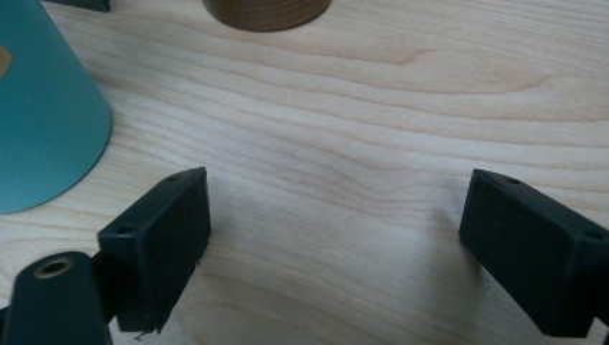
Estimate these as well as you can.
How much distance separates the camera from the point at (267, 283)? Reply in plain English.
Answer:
In this image, the depth of the point at (267, 283) is roughly 9.4cm.
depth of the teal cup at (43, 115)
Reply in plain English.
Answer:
The depth of the teal cup at (43, 115) is 9.1cm.
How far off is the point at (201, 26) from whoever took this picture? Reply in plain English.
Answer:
From the lens, the point at (201, 26) is about 14.8cm away.
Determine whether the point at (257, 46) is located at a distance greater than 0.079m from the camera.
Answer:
Yes
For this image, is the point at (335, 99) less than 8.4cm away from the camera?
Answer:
No
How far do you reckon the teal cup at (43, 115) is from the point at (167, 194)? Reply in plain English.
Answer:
The distance from the teal cup at (43, 115) to the point at (167, 194) is 5.5cm.
